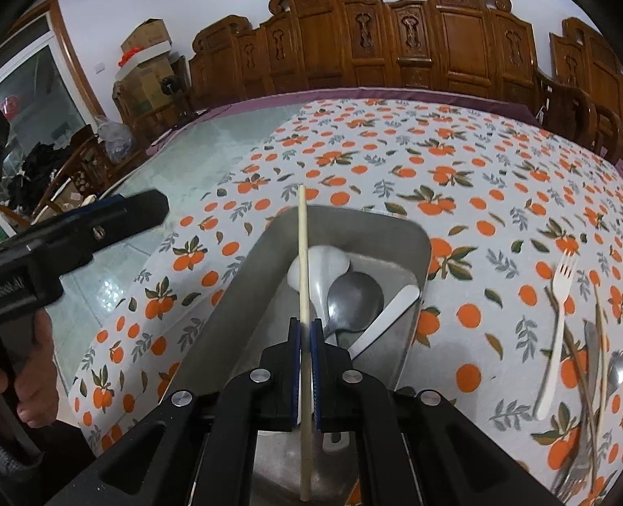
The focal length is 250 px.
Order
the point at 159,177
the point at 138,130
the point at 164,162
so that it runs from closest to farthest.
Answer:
1. the point at 159,177
2. the point at 164,162
3. the point at 138,130

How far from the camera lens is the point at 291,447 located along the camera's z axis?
12.9 centimetres

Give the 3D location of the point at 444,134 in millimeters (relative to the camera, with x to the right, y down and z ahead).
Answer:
(222, -200, 344)

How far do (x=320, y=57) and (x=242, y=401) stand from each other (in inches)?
55.02

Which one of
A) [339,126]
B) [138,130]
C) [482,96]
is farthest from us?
[138,130]

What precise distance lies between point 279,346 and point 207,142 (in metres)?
0.638

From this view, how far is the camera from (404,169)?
29.5 cm

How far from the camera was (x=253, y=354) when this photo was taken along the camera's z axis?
0.182 m

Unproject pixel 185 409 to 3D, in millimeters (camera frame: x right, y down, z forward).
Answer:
(-37, 46, 57)

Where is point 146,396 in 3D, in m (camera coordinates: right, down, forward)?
(-0.155, 0.133, 0.170)

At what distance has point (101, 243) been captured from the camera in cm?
7.6

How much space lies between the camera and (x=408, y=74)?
85.9 cm

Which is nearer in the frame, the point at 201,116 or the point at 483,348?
the point at 483,348

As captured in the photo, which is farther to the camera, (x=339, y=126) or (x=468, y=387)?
(x=339, y=126)

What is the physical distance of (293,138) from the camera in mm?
429

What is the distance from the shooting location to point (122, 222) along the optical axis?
0.083 m

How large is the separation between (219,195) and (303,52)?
1.177 metres

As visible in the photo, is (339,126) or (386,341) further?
(339,126)

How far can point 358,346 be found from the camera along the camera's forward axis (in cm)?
16.3

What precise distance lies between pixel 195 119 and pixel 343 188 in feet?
4.977

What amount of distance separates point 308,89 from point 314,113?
2.770 feet

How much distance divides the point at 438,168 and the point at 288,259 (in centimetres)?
22.8

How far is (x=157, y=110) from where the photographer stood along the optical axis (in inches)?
50.17
